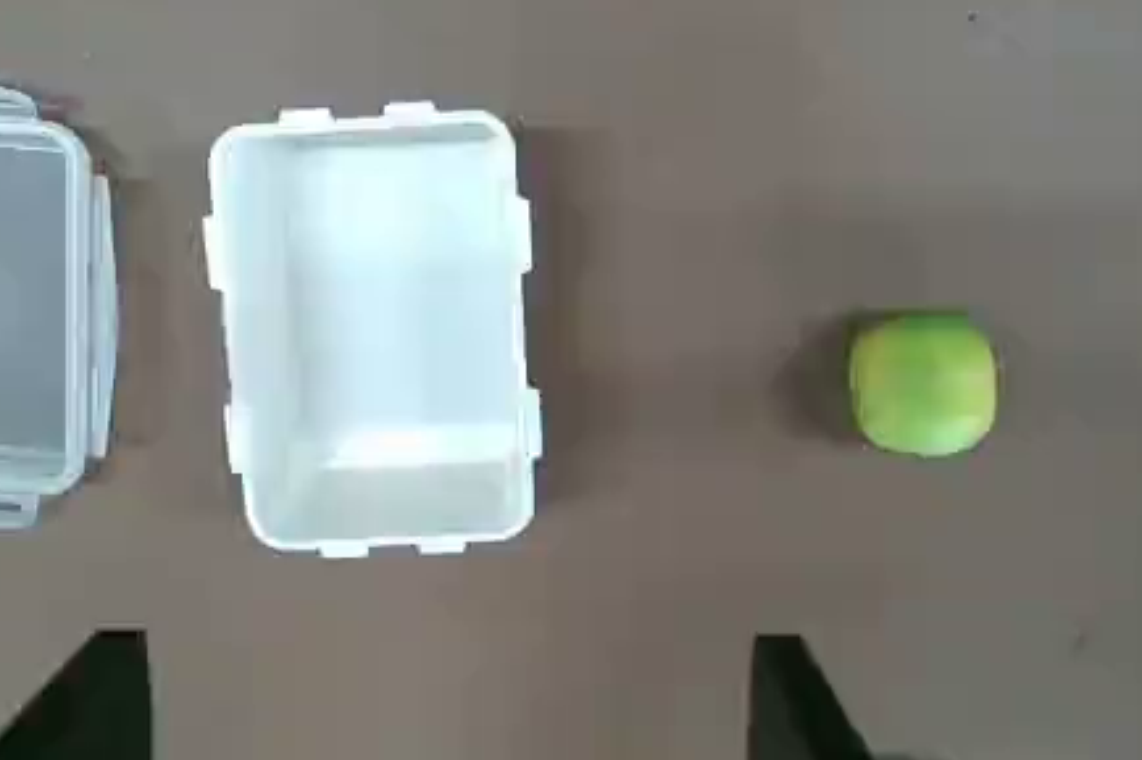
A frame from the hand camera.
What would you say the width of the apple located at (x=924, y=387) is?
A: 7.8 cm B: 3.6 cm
A: 7.8 cm
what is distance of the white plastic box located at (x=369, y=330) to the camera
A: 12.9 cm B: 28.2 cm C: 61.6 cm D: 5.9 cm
C: 61.6 cm
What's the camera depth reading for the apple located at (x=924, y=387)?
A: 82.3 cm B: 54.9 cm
B: 54.9 cm
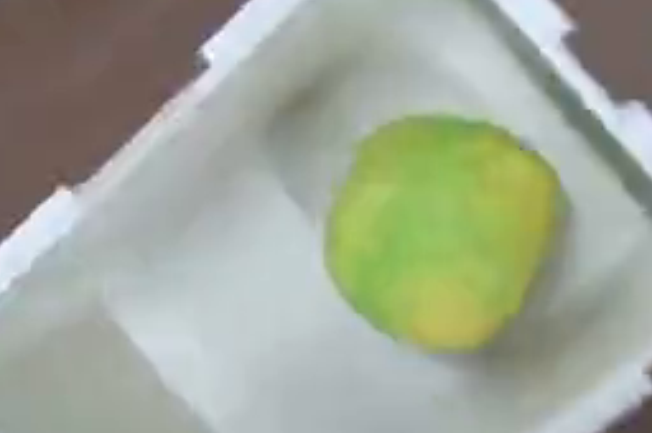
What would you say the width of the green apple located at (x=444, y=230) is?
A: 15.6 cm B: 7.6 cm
B: 7.6 cm
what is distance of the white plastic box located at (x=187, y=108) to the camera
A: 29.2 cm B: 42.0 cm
A: 29.2 cm
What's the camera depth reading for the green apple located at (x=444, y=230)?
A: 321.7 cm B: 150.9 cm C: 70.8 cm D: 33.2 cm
D: 33.2 cm
